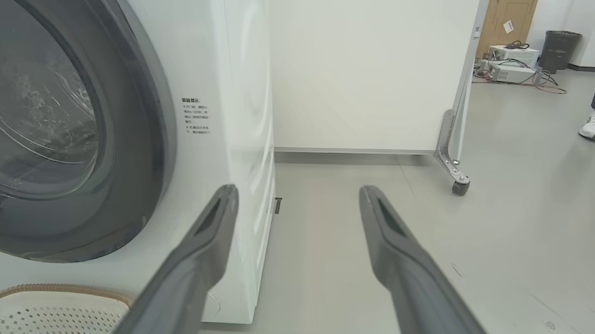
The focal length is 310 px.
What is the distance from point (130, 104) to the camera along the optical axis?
0.313m

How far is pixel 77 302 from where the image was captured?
49.4 centimetres

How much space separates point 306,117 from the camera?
1046 mm

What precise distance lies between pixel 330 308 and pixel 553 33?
301.9 centimetres

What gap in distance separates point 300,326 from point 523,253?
0.599 meters

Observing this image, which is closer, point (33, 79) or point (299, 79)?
point (33, 79)

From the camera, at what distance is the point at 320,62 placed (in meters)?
0.959

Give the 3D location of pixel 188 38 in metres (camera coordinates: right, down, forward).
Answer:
(-0.114, -0.134, 0.324)

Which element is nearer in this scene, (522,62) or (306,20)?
(306,20)

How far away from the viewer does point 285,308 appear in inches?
24.64

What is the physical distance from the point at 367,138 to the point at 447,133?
0.866 ft

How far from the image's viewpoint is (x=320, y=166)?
1.169 meters

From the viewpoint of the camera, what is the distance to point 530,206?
3.102 feet

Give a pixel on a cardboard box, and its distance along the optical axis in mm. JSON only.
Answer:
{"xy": [508, 9], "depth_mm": 2617}

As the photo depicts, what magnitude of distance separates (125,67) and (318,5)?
721mm

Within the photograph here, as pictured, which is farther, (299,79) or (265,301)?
(299,79)

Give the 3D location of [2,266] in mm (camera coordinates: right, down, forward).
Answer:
(-524, 176, 499)

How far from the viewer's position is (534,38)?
2.750 metres
